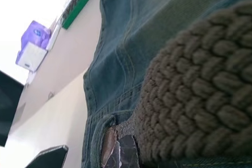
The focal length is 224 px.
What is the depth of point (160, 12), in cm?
19.9
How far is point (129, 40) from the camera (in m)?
0.232
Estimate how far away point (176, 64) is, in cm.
6.4
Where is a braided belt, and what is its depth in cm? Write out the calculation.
Pixel: (214, 95)
Endpoints: (217, 10), (222, 155)
Size in pixels = √((222 − 217)² + (155 − 10)²) = 145 px
True size ≈ 4.0 cm
Distance = focal length × true size ÷ size in pixels = 224 × 4.0 ÷ 145 = 6.2 cm
